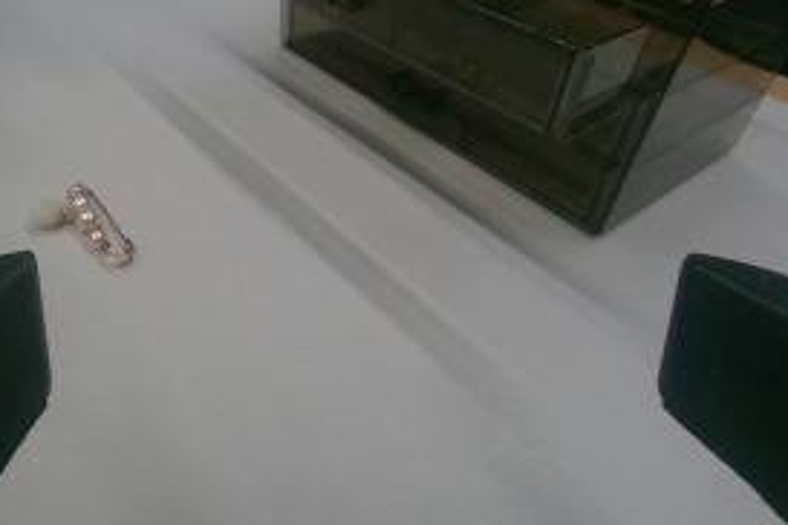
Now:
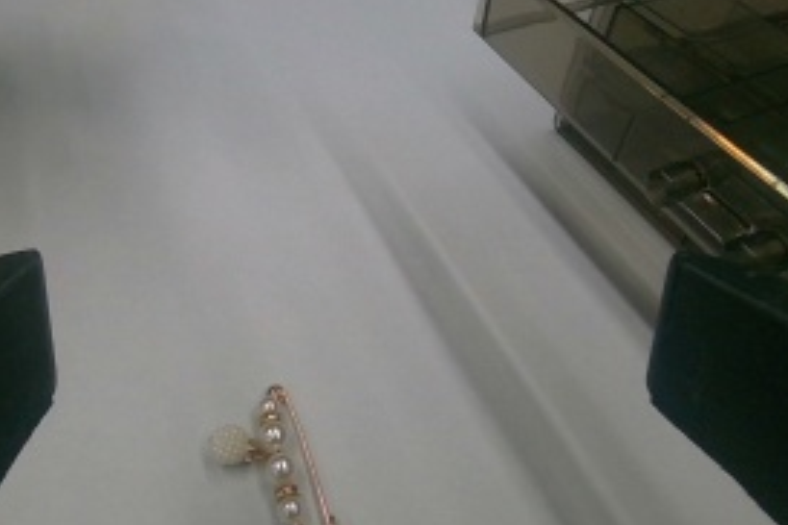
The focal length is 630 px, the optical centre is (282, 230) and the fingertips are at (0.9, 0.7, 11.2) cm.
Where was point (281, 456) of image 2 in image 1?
[86, 211]
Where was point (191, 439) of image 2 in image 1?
[13, 216]
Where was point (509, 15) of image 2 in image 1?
out of view
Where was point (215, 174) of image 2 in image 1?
[21, 87]
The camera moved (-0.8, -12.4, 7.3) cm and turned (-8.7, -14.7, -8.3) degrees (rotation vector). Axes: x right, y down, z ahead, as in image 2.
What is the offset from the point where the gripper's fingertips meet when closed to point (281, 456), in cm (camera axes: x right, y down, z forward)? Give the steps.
In image 1: (86, 211)
Lens distortion: small
Without the rotation = (86, 211) rotated by (8.7, 14.7, 8.3) degrees = (263, 101)
Disparity in y = 101 - 456 = -355 px
Pixels from centre = 101 - 230 = -129 px
Depth = (focal length * move down - pixels from centre * move ahead) / disparity = (630 * (-12.4) - (-129) * 7.3) / (-355) = (-7812 - (-941.7)) / (-355) = -6870.3 / (-355) = 19.4 cm
Right of the camera = (x - centre x) * depth / focal length = (281 - 282) * 19.4 / 630 = 0.0 cm
Down from the camera = (y - centre y) * depth / focal length = (456 - 230) * 19.4 / 630 = 7.0 cm
From the fingertips = (right, down, depth) - fingertips = (0.0, 7.0, 19.4) - (0.9, 0.7, 11.2) = (-0.9, 6.3, 8.2) cm
Between the fingers? no
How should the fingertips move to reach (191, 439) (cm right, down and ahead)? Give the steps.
In image 1: (13, 216)
Lens distortion: small
Without the rotation = (13, 216) rotated by (8.7, 14.7, 8.3) degrees = (197, 98)
Disparity in y = 98 - 439 = -341 px
Pixels from centre = 98 - 230 = -132 px
Depth = (focal length * move down - pixels from centre * move ahead) / disparity = (630 * (-12.4) - (-132) * 7.3) / (-341) = (-7812 - (-963.6)) / (-341) = -6848.4 / (-341) = 20.1 cm
Right of the camera = (x - centre x) * depth / focal length = (191 - 282) * 20.1 / 630 = -2.9 cm
Down from the camera = (y - centre y) * depth / focal length = (439 - 230) * 20.1 / 630 = 6.7 cm
From the fingertips = (right, down, depth) - fingertips = (-2.9, 6.7, 20.1) - (0.9, 0.7, 11.2) = (-3.8, 6.0, 8.9) cm
Between the fingers? no
